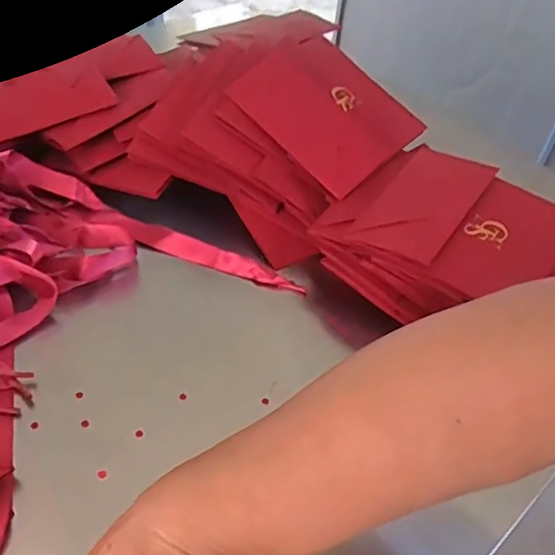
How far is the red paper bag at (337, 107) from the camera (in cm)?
52.4
